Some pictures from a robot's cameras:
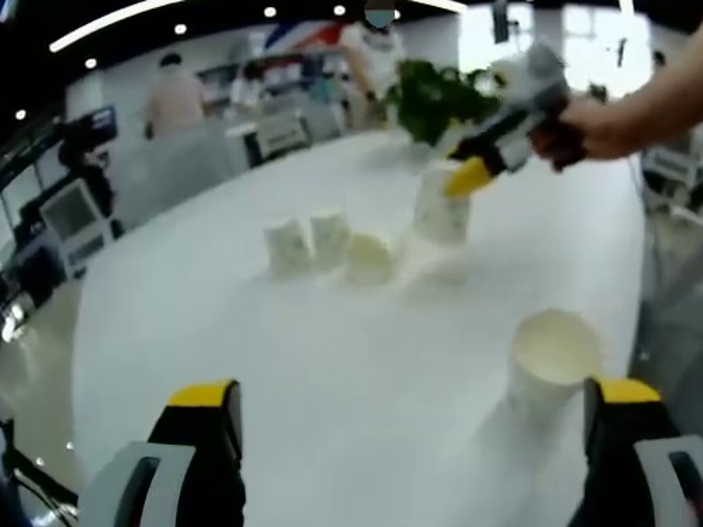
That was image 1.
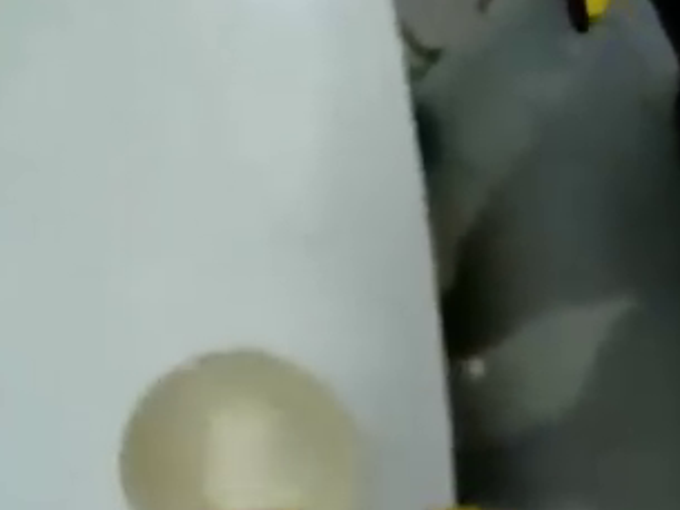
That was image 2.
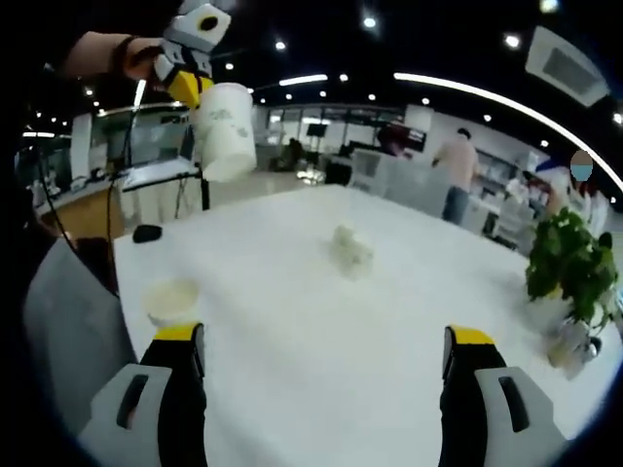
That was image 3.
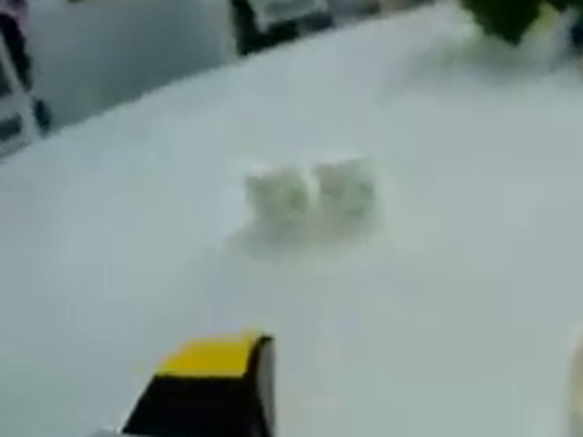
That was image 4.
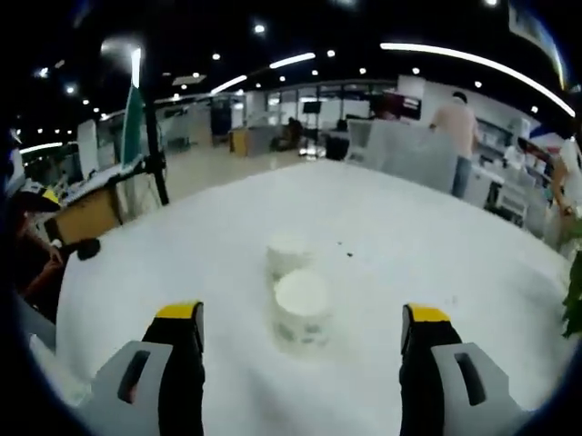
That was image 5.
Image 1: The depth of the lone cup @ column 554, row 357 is 6 inches.
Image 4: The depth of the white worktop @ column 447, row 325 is 14 inches.
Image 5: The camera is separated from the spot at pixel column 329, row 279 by 11 inches.
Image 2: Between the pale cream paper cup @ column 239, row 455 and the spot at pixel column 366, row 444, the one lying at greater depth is the spot at pixel column 366, row 444.
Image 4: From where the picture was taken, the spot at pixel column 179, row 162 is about 28 inches away.
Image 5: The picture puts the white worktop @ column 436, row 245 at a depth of 13 inches.
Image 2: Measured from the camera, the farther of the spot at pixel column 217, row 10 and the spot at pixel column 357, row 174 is the spot at pixel column 217, row 10.
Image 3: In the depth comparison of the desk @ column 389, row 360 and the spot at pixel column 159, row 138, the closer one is the desk @ column 389, row 360.
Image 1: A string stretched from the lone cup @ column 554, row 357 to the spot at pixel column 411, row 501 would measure 6 inches.
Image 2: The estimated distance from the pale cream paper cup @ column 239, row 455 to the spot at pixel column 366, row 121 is 9 inches.
